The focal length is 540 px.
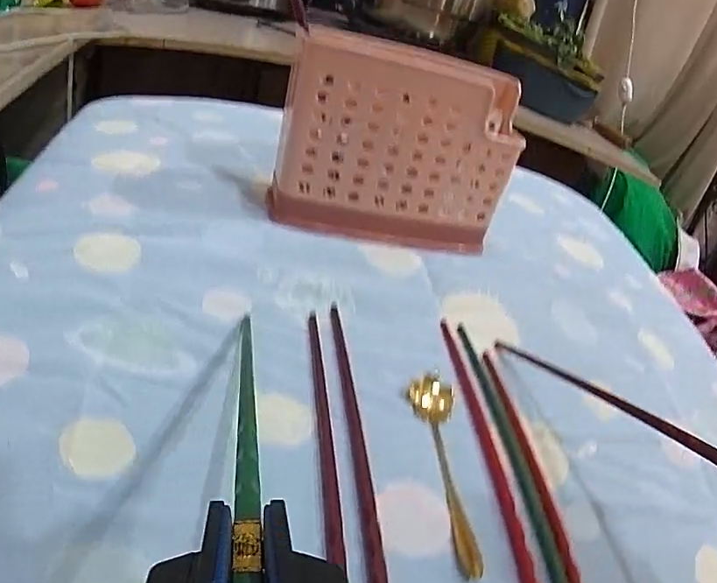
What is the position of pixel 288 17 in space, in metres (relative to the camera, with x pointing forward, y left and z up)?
(1.037, 0.119, 0.588)

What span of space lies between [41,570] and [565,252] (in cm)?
51.8

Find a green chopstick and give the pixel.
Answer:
(243, 421)

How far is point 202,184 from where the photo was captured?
428 millimetres

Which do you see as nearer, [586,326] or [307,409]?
[307,409]

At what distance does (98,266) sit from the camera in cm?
30.9

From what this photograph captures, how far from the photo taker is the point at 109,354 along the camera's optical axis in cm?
25.6

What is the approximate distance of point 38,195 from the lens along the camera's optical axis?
35.8cm

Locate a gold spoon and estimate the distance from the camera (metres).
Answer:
[447,474], 0.261 metres

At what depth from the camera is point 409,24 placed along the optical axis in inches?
38.93

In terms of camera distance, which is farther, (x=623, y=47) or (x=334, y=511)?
(x=623, y=47)

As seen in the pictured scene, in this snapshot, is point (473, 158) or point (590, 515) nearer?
point (590, 515)

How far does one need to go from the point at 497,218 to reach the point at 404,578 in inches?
15.84

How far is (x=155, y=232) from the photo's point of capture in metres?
0.35

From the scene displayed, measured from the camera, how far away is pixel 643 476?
0.30 metres

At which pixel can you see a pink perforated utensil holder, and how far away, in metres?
(390, 158), 0.388 metres

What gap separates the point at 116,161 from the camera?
1.406ft

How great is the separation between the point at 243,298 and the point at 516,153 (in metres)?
0.25

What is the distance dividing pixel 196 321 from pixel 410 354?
128 millimetres

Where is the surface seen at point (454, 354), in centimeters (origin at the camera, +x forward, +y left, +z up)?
(33.6, -6.1, -3.8)
